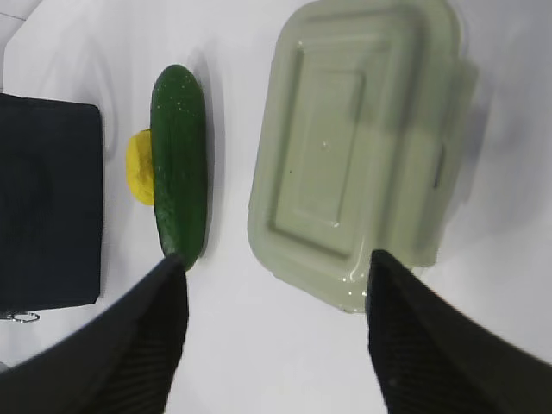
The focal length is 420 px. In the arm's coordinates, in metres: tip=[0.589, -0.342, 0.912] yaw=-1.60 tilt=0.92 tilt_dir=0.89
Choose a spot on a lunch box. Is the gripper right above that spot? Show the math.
Lunch box: pixel (354, 147)
Spot straight below the gripper: (456, 255)
Error right in the image ~ -0.018 m
Error up in the image ~ 0.049 m
Image right, in the arm's axes = (cos(yaw), sin(yaw)) = (cos(-1.60), sin(-1.60)) = (-0.029, -1.000)
Image up, in the arm's axes = (-sin(yaw), cos(yaw)) = (1.000, -0.029)
Move = error right * image right + error up * image up = -0.018 * (-0.029, -1.000) + 0.049 * (1.000, -0.029) = (0.050, 0.017) m
Target = tip + move = (0.589, -0.342) + (0.050, 0.017) = (0.639, -0.325) m
Distance to move = sqrt(0.050**2 + 0.017**2) = 0.053 m
Lined up (within 0.02 m)? 0.053 >= 0.02, so no
